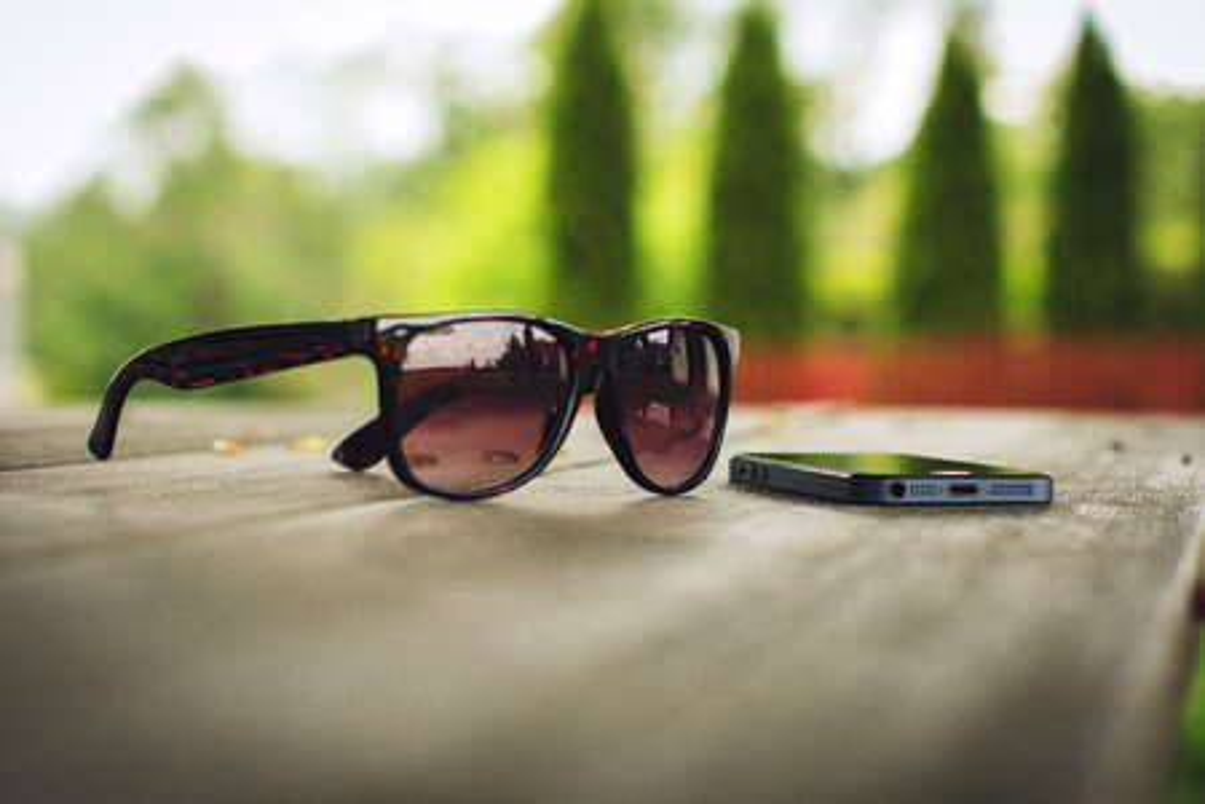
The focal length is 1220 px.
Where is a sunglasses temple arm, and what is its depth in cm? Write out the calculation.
Pixel: (226, 363)
Endpoints: (103, 400), (370, 320)
Size in pixels = √((370 - 103)² + (400 - 320)²) = 279 px
True size ≈ 8.0 cm
Distance = focal length · true size / size in pixels = 1220 · 8.0 / 279 = 35.0 cm
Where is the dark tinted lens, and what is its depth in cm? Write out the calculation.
Pixel: (480, 403)
Endpoints: (411, 470), (550, 333)
Size in pixels = √((550 - 411)² + (470 - 333)²) = 195 px
True size ≈ 5.9 cm
Distance = focal length · true size / size in pixels = 1220 · 5.9 / 195 = 36.9 cm
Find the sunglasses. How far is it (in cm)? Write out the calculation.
Pixel: (486, 395)
Endpoints: (116, 373), (727, 406)
Size in pixels = √((727 - 116)² + (406 - 373)²) = 612 px
True size ≈ 18.9 cm
Distance = focal length · true size / size in pixels = 1220 · 18.9 / 612 = 37.7 cm
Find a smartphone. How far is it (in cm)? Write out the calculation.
Pixel: (890, 478)
Endpoints: (729, 470), (1053, 489)
Size in pixels = √((1053 - 729)² + (489 - 470)²) = 325 px
True size ≈ 9.1 cm
Distance = focal length · true size / size in pixels = 1220 · 9.1 / 325 = 34.2 cm
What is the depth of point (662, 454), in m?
0.383
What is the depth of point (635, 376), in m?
0.399
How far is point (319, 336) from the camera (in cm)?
35.1
